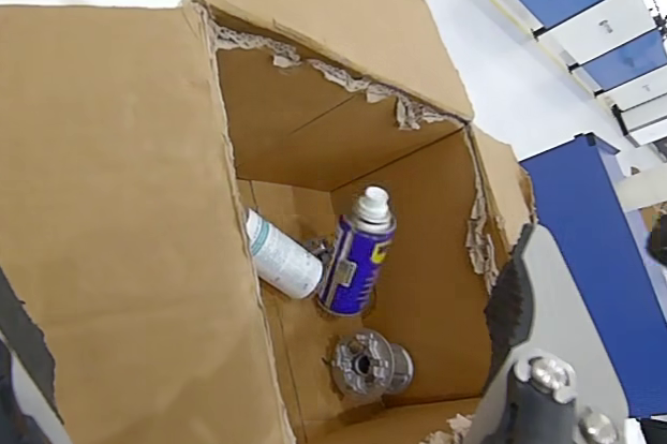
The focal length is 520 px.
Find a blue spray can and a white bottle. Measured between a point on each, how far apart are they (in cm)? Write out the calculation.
Blue spray can: at (359, 262), depth ≈ 41.5 cm
White bottle: at (283, 257), depth ≈ 39.2 cm
Difference in the image plane ≈ 6.3 cm
Depth difference = 41.5 - 39.2 = 2.3 cm
Total distance = sqrt(difference in the image plane^2 + depth difference^2) = sqrt(6.3^2 + 2.3^2) = 6.7 cm
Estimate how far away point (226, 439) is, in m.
0.164
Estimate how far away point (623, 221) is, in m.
1.094
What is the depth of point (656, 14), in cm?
488.1
